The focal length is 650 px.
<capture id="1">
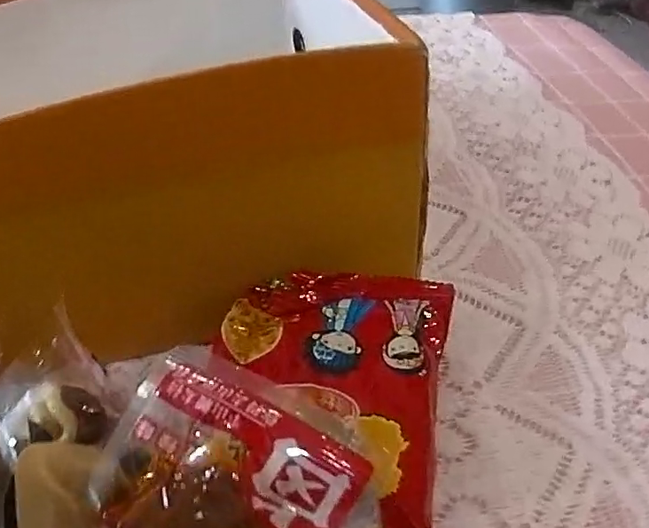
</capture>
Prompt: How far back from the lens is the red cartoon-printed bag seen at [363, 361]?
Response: The estimated depth of the red cartoon-printed bag seen at [363, 361] from the camera is 225 millimeters.

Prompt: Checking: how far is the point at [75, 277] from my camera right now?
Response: The estimated depth of the point at [75, 277] from the camera is 228 millimeters.

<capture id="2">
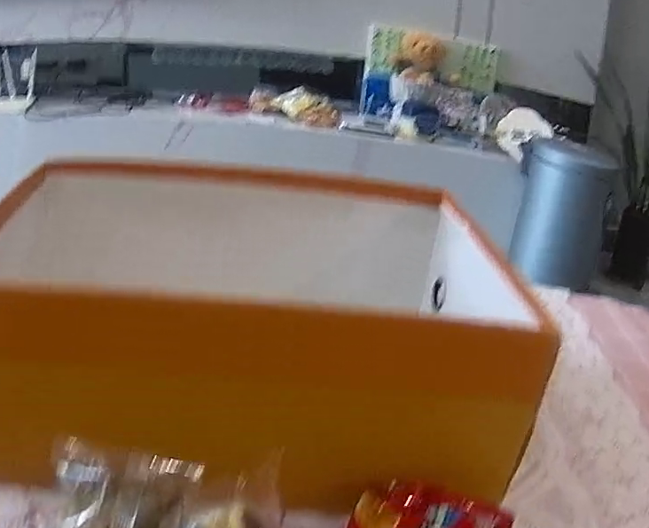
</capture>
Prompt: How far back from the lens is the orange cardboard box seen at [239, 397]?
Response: The distance from the camera to the orange cardboard box seen at [239, 397] is 288 millimeters.

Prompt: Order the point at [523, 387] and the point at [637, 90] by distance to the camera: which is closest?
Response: Weighing the point at [523, 387] against the point at [637, 90] for camera distance, the nearer is the point at [523, 387].

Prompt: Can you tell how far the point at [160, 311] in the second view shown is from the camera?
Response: The depth of the point at [160, 311] in the second view shown is 268 millimeters.

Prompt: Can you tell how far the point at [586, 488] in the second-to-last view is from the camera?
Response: Along the camera's viewing axis, the point at [586, 488] in the second-to-last view is 217 millimeters out.

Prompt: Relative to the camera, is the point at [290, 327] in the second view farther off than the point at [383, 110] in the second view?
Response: no

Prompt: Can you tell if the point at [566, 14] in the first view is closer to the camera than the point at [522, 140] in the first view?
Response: no

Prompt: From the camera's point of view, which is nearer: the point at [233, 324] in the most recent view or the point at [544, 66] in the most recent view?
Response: When the point at [233, 324] in the most recent view and the point at [544, 66] in the most recent view are compared by distance to the camera, the closer is the point at [233, 324] in the most recent view.

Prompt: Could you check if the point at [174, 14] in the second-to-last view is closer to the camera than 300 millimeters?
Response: no

